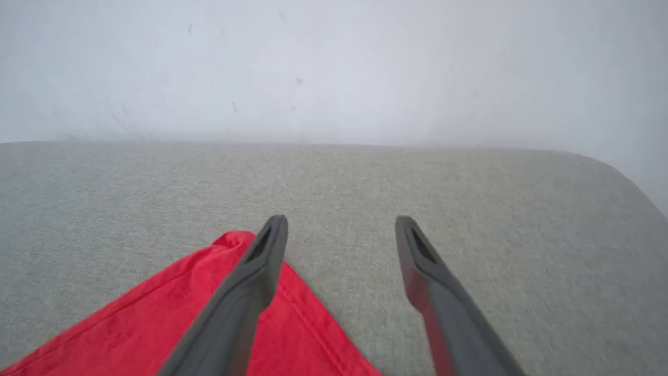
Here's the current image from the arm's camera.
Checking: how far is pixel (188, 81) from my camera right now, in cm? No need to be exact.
From the lens, pixel (188, 81) is about 48 cm away.
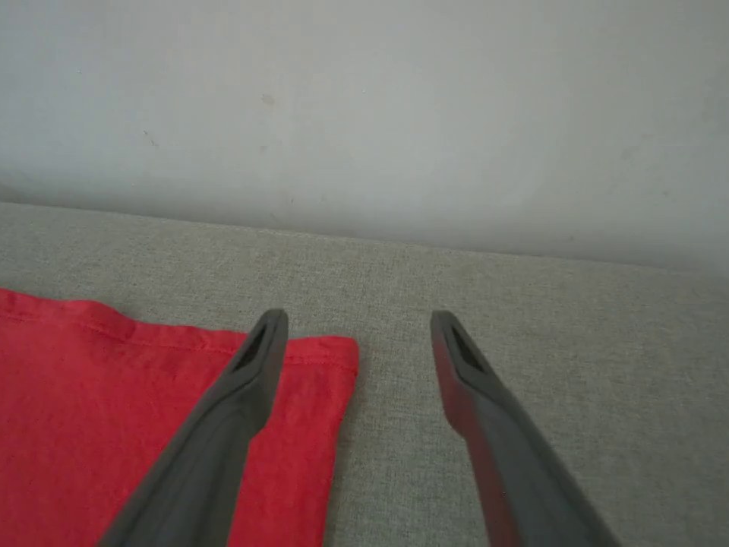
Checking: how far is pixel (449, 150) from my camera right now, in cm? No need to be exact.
From the lens, pixel (449, 150) is about 29 cm away.
